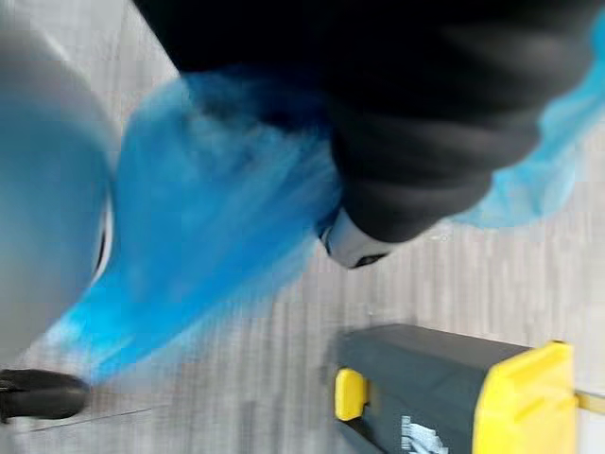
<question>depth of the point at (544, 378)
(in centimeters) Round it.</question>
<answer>Around 48 cm</answer>
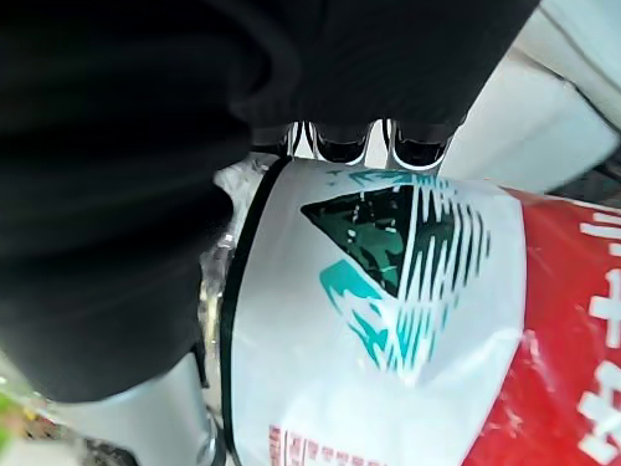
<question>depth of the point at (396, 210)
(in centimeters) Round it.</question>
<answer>Around 9 cm</answer>
